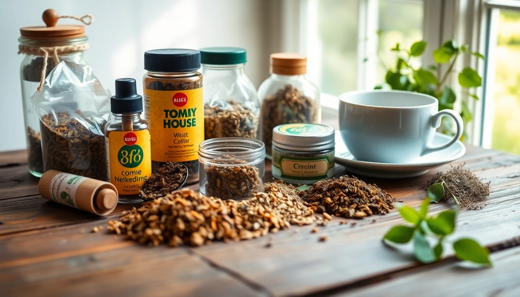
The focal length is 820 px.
What width must the gripper clear to close on the glass jar with cork lid at (41,65)?
Options: 10.5 cm | 4.3 cm | 2.8 cm | 6.7 cm
6.7 cm
What is the real-world size of the glass jar with cork lid at (41,65) at its longest?
Options: 16.2 cm | 8.3 cm
16.2 cm
How about the glass jar with black lid at (174,108), does it exceed 10 cm across?
Options: Yes | No
No
What does the pile of dried herbs at (208,218) measure lengthwise?
Options: 8.3 cm | 17.7 cm
17.7 cm
